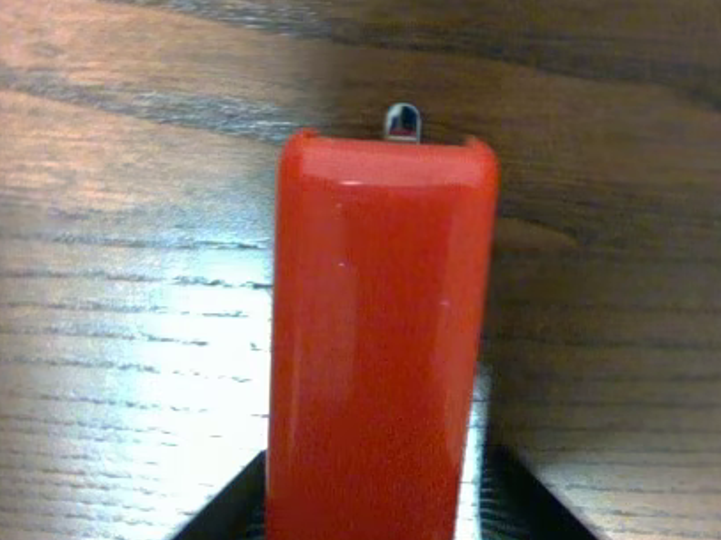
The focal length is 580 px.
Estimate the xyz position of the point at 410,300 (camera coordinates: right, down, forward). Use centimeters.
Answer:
(0.5, 0.3, 5.9)

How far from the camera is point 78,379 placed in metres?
0.098

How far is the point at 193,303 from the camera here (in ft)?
0.298

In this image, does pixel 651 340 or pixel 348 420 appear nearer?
pixel 348 420

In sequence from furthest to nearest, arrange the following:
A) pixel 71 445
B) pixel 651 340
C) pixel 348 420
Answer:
pixel 71 445 → pixel 651 340 → pixel 348 420

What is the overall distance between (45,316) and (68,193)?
22 millimetres

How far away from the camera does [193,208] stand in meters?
0.086

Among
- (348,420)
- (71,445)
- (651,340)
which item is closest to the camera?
(348,420)

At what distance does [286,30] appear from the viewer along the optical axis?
0.077 metres

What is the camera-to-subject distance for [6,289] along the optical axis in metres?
0.095

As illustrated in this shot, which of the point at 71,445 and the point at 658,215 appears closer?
the point at 658,215

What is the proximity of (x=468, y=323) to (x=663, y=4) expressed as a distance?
47 mm

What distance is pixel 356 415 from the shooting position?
0.204ft

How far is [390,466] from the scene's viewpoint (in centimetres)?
6.3

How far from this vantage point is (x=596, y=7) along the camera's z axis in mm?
71

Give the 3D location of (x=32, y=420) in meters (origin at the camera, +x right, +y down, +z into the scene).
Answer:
(-0.057, 0.026, 0.102)

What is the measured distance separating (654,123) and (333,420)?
0.183 feet

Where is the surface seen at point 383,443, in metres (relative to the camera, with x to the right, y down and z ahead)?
(0.003, 0.019, 0.063)

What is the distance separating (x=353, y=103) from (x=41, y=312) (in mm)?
61

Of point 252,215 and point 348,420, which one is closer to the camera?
point 348,420

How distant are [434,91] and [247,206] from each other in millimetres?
31

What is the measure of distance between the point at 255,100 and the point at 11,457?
3.13 inches

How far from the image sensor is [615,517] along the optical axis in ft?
0.303
